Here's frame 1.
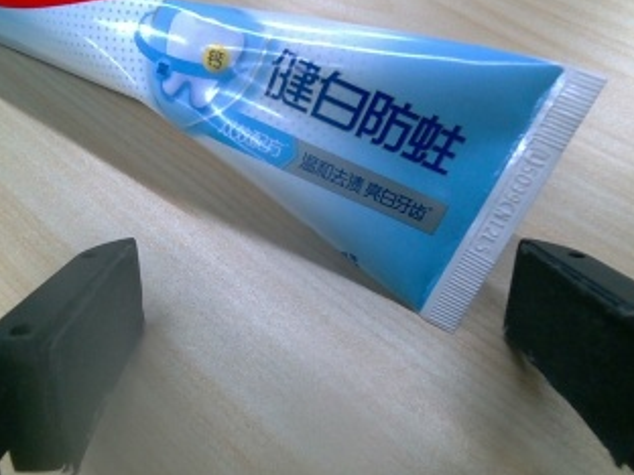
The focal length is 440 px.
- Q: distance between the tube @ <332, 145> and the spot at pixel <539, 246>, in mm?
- about 45 millimeters
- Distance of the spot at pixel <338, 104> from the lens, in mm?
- about 92 millimeters
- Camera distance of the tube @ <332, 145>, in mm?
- about 93 millimeters
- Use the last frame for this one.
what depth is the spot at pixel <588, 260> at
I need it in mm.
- about 81 millimeters
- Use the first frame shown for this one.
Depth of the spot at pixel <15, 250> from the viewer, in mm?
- about 103 millimeters
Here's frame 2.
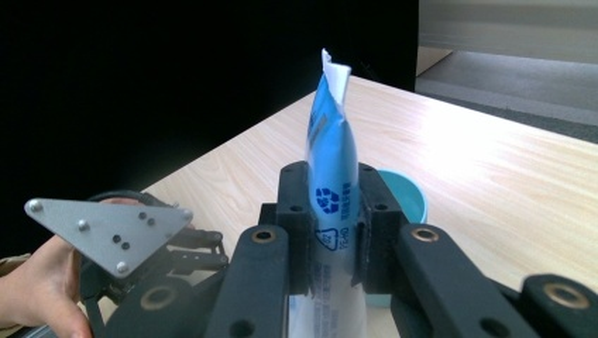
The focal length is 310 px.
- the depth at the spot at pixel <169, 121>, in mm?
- about 1002 millimeters
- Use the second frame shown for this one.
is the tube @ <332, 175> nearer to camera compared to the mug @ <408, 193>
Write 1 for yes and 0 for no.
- 1
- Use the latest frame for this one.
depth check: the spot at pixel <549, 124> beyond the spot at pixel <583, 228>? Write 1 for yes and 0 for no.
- 1
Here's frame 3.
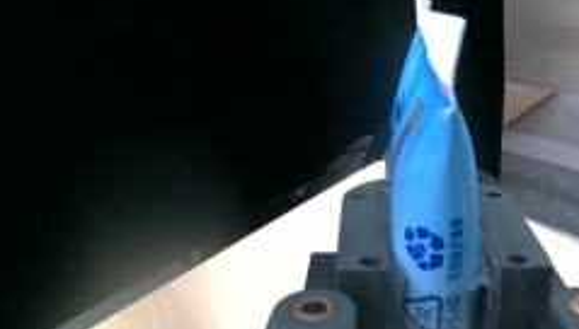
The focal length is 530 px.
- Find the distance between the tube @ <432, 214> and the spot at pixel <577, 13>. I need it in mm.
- about 1603 millimeters
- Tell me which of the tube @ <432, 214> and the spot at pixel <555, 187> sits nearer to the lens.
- the tube @ <432, 214>
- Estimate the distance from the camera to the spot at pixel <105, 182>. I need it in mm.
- about 1101 millimeters
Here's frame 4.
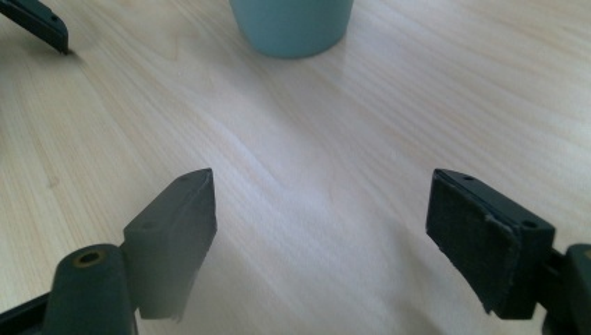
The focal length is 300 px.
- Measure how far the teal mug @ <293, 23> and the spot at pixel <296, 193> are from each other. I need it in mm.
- about 89 millimeters
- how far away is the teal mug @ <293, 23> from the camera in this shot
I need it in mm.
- about 156 millimeters
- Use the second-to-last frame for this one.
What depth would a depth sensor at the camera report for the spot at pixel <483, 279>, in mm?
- about 78 millimeters
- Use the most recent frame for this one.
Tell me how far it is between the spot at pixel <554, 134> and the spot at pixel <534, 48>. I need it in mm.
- about 63 millimeters
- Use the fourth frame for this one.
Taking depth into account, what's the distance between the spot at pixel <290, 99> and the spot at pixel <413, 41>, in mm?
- about 85 millimeters
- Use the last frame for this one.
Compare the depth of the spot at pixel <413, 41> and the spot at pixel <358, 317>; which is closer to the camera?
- the spot at pixel <358, 317>
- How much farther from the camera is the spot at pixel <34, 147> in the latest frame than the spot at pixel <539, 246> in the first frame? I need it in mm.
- 66 millimeters
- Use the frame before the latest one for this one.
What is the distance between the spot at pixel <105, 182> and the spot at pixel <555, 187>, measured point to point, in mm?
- about 1277 millimeters
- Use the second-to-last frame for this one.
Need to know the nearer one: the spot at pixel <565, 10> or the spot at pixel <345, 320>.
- the spot at pixel <345, 320>
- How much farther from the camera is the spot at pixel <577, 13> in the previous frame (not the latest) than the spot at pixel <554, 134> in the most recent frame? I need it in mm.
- 1258 millimeters
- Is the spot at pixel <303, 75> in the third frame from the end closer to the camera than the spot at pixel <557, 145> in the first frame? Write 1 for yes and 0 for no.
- 0
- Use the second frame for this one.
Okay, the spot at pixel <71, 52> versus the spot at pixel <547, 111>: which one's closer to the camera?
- the spot at pixel <71, 52>
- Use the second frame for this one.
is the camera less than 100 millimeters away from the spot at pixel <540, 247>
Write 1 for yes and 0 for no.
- 0
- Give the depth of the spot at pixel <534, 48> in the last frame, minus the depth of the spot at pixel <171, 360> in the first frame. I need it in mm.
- 77 millimeters
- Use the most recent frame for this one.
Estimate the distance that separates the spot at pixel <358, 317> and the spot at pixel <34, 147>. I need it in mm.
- about 176 millimeters
